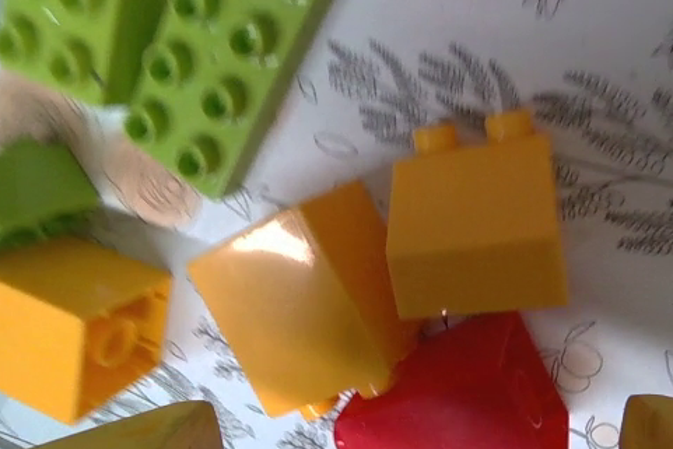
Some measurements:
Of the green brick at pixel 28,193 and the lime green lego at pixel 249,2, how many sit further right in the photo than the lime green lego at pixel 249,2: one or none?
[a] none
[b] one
[a] none
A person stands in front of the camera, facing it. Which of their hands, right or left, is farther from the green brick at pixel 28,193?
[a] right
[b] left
[b] left
